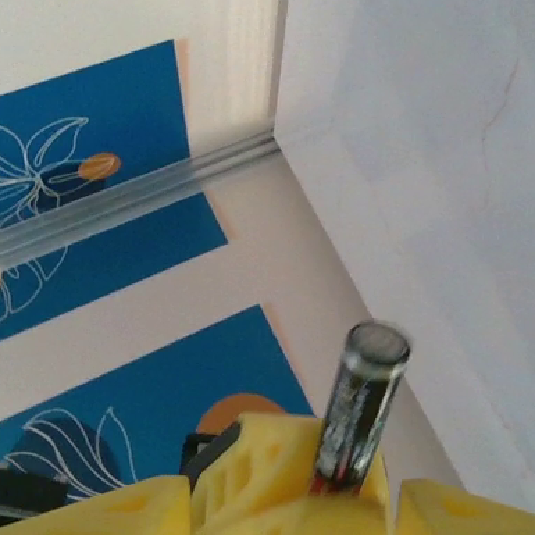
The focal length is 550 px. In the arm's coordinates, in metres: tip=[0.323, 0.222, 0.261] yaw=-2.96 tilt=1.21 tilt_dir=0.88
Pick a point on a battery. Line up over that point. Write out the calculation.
Battery: pixel (375, 356)
Going straight down, the gripper lands at: (309, 495)
Gap right in the picture: about -0.011 m, ignoring height (the point only appears right of the landing spot because of the viewpoint)
Gap up in the picture: about 0.023 m
Picture right, in the arm's axes = (cos(yaw), sin(yaw)) = (cos(-2.96), sin(-2.96)) = (-0.984, -0.181)
Picture up, in the arm's axes = (-sin(yaw), cos(yaw)) = (0.181, -0.984)
Move = gap right * picture right + gap up * picture up = -0.011 * (-0.984, -0.181) + 0.023 * (0.181, -0.984) = (0.015, -0.021) m
Goal = tip + move = (0.323, 0.222) + (0.015, -0.021) = (0.338, 0.201) m
Length of the move = sqrt(0.015^2 + (-0.021)^2) = 0.026 m
Lined up before the move (within 0.02 m)? 0.026 >= 0.02, so no
